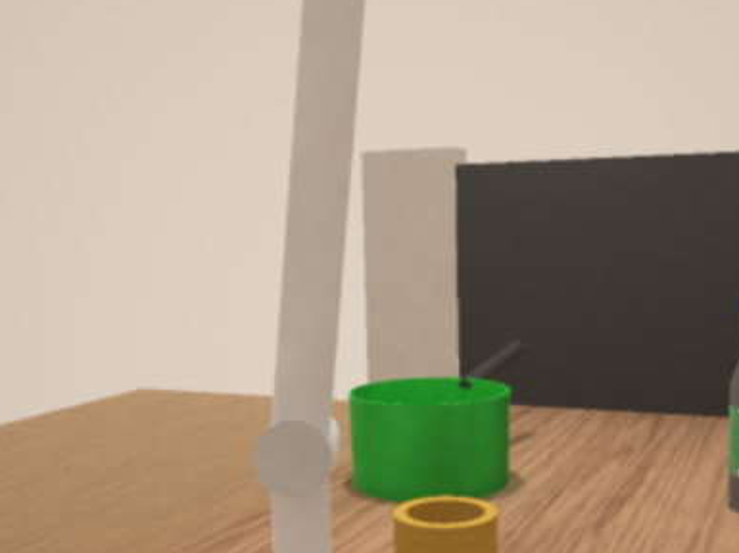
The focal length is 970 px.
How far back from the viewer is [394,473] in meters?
1.11

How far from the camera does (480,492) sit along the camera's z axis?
3.673 feet

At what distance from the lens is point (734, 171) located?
1.50m

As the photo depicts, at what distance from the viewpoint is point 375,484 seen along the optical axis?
1.13m

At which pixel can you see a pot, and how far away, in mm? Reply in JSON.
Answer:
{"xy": [432, 436], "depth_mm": 1097}

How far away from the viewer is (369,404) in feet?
3.70

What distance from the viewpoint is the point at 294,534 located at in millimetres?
757
